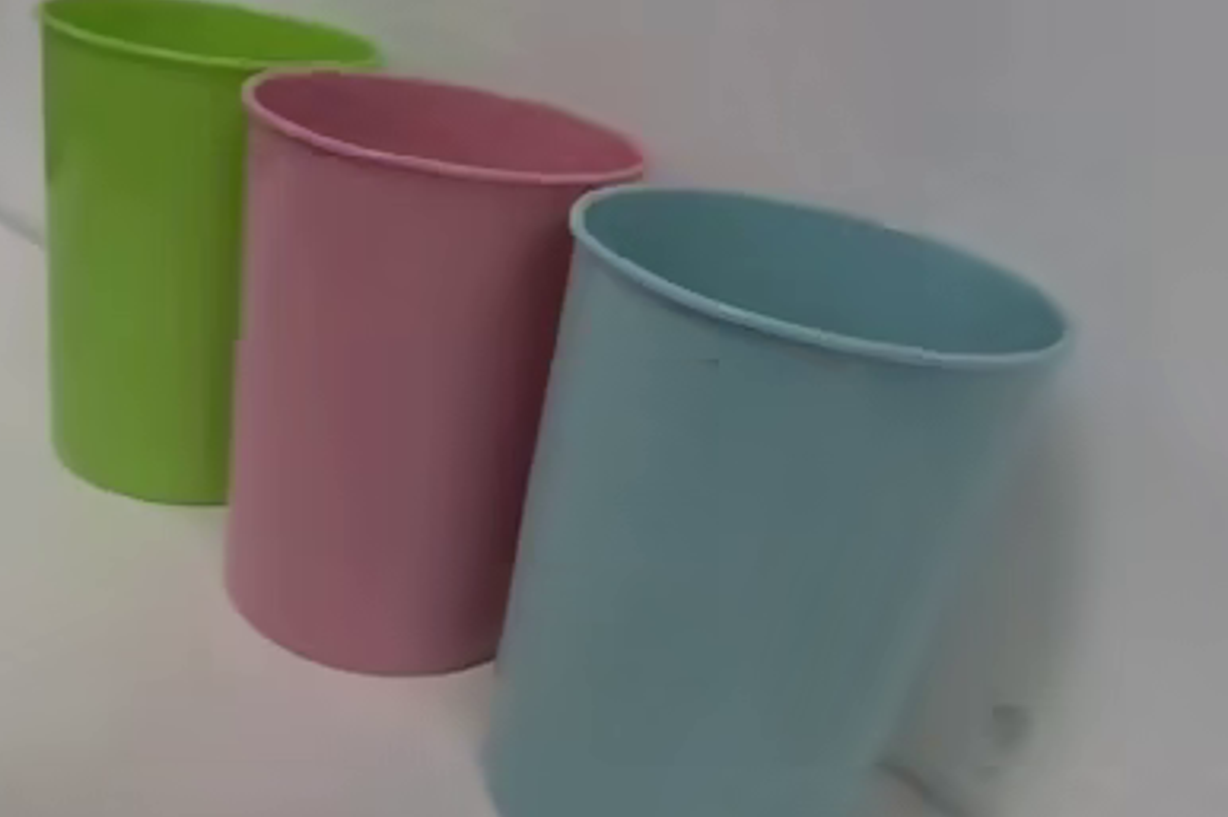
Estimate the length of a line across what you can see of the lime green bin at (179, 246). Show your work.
Real size ≈ 26.2 cm
Edges: (178, 502), (212, 1)
Apparent size = √((212 − 178)² + (502 − 1)²) = 502 px
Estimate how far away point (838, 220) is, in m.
0.467
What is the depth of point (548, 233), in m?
0.447
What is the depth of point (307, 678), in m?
0.539
